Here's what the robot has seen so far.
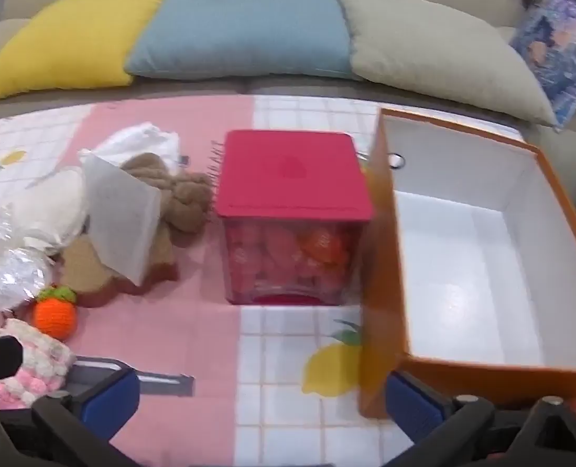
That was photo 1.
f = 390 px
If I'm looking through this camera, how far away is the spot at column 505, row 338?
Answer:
35.6 cm
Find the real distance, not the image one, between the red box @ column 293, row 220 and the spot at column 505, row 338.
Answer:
26.1 cm
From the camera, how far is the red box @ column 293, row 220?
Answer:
28.7 cm
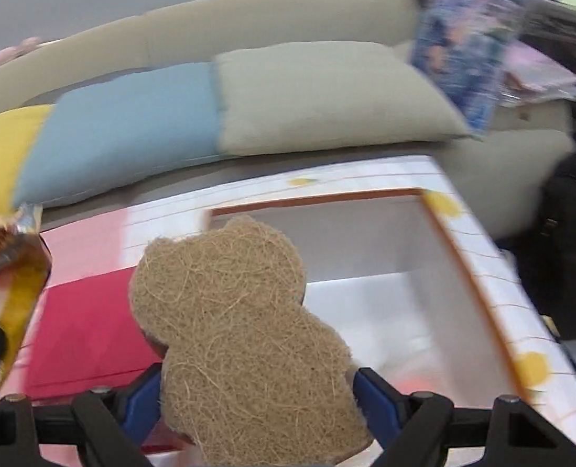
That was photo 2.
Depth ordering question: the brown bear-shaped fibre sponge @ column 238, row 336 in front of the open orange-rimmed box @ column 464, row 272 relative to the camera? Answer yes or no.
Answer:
yes
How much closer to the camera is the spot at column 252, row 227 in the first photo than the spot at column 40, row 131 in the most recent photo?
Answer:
39.7 cm
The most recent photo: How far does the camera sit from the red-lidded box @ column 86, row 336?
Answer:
25.3 cm
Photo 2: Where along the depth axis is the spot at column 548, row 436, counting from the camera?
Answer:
6.1 cm
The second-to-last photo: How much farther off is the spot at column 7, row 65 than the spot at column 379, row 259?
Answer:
31.4 cm
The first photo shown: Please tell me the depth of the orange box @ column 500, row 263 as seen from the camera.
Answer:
42.5 cm
